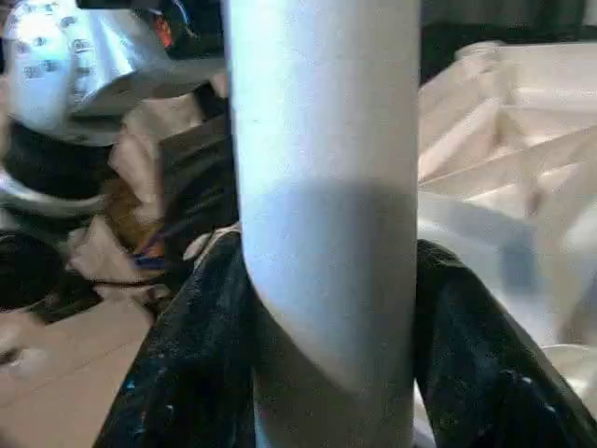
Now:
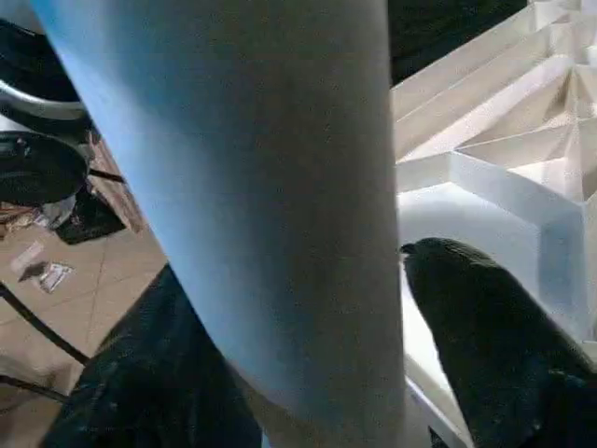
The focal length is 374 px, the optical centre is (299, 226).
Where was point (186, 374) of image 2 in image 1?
on the gripper
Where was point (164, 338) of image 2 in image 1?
on the gripper
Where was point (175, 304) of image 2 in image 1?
on the gripper
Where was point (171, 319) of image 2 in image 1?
on the gripper
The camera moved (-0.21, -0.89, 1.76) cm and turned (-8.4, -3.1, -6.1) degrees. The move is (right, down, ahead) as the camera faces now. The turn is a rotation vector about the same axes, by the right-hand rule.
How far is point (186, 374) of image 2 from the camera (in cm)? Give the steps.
In image 1: it moves with the camera, so can't triangulate
Estimated depth: about 6.0 cm
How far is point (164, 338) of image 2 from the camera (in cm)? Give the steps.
In image 1: it moves with the camera, so can't triangulate
Estimated depth: about 6.1 cm
